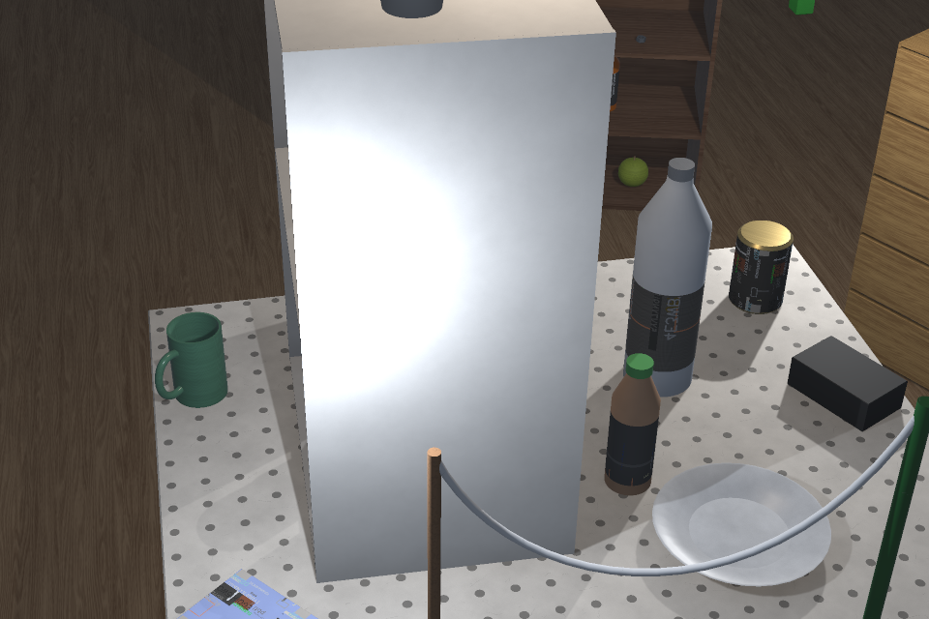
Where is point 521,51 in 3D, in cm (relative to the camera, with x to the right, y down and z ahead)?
(4.8, -21.9, 121.9)

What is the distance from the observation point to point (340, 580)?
5.060 feet

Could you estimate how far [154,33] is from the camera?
4.38 meters

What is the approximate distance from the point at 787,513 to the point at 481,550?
0.36m

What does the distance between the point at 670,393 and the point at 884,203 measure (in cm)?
126.9

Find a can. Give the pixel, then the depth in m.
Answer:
(761, 267), 1.911 m

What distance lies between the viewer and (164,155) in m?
3.76

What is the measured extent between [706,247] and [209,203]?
6.834 ft

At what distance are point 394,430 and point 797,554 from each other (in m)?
0.48

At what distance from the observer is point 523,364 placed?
141.4 centimetres

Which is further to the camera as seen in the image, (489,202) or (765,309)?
(765,309)

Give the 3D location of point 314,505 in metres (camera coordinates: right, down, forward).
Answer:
(-0.154, 0.201, 1.474)

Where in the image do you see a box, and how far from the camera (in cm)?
[847,383], 176.4 cm

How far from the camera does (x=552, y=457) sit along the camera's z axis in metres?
1.49

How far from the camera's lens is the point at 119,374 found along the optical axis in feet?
9.82

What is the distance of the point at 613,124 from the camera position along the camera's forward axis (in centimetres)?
347.2

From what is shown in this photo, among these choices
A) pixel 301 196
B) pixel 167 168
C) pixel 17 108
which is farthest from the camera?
pixel 17 108

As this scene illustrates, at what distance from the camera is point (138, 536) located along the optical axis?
2606mm

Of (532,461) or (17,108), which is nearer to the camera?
(532,461)
